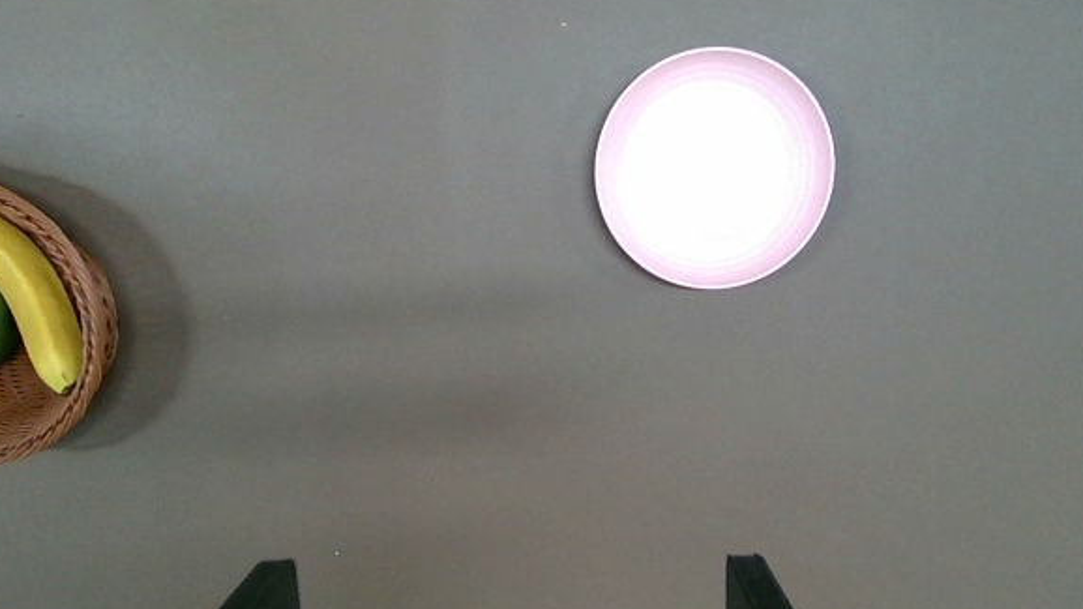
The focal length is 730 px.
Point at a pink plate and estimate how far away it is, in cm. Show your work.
Location: (714, 167)
Opposite edges: (714, 47), (714, 289)
Apparent size = 289 − 47 = 242 px
True size ≈ 19.9 cm
Depth = focal length × true size / apparent size = 730 × 19.9 / 242 = 60.0 cm
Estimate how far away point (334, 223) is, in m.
0.638
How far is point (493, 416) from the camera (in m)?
0.665
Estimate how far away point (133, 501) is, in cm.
69.2
